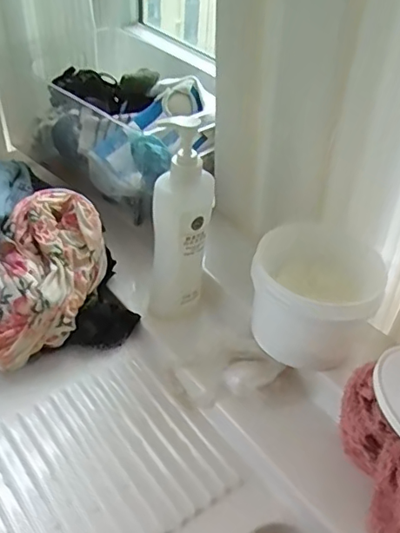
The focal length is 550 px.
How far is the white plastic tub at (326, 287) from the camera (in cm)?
54.6
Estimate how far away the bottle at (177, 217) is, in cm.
56.0
